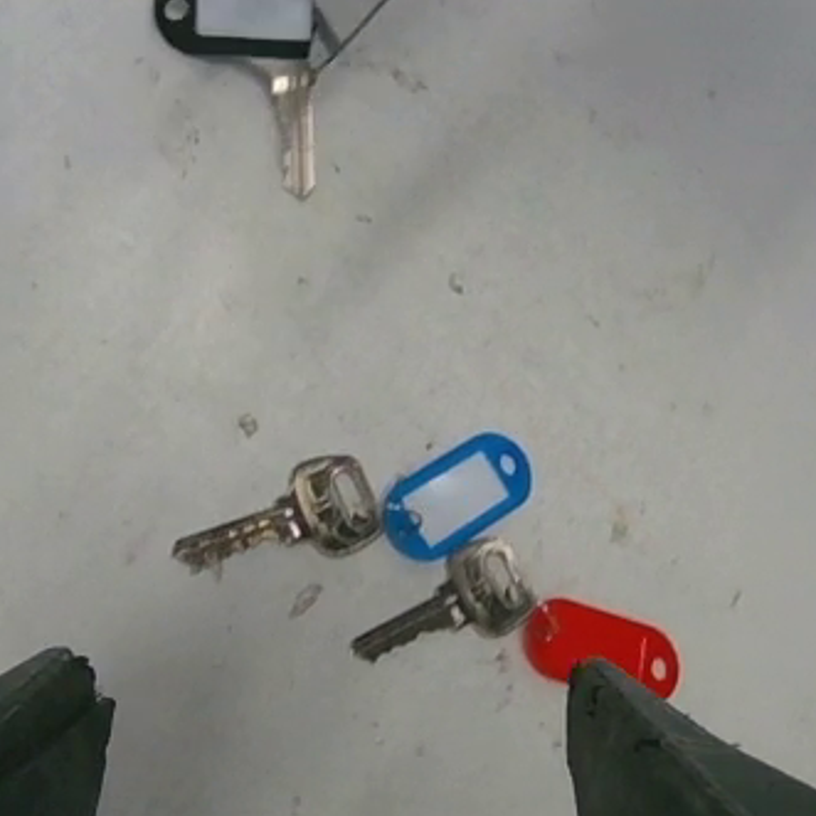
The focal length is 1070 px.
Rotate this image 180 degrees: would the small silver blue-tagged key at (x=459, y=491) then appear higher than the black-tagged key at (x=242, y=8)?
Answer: yes
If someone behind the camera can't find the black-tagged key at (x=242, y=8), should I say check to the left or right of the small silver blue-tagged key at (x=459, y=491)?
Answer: left
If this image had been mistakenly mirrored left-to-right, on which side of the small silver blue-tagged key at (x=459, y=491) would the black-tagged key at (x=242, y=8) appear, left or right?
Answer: right
